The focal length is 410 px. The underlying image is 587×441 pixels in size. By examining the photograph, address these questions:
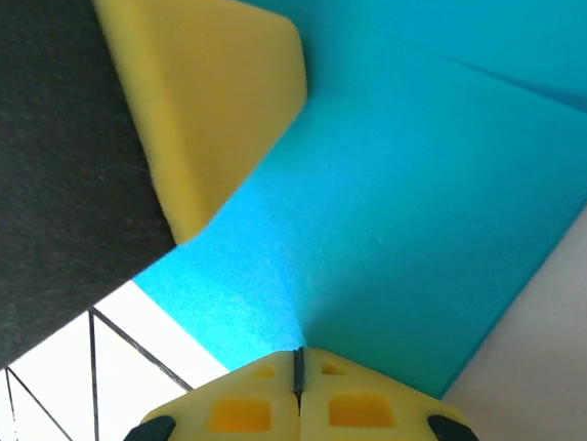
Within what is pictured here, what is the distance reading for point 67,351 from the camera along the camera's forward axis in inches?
7.12

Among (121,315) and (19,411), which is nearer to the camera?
(121,315)

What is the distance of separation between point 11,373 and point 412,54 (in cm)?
28.5

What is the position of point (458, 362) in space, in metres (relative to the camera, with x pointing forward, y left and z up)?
(0.074, -0.030, -0.026)

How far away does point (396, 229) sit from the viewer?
0.247 feet

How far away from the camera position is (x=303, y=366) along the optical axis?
0.080 metres

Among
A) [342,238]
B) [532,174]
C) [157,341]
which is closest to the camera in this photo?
[532,174]

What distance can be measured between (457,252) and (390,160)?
0.020m

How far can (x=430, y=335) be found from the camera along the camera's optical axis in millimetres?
76

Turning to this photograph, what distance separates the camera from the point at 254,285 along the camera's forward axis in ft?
0.329

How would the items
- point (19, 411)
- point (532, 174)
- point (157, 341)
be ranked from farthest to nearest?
point (19, 411) > point (157, 341) > point (532, 174)

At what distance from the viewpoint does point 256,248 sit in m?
0.097

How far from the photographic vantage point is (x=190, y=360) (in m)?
0.126

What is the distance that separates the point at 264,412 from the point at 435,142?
5.5 cm

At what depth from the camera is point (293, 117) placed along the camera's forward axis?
0.243 feet

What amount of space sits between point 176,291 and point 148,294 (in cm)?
1.6

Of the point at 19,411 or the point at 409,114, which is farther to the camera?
the point at 19,411

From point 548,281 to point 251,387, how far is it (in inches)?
2.07

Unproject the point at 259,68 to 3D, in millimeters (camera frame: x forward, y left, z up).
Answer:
(63, 5, 24)

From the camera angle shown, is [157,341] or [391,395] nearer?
[391,395]

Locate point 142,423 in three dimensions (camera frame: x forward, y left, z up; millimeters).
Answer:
(63, 24, -32)

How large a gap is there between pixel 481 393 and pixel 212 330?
70mm

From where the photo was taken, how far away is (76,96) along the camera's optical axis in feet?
0.148
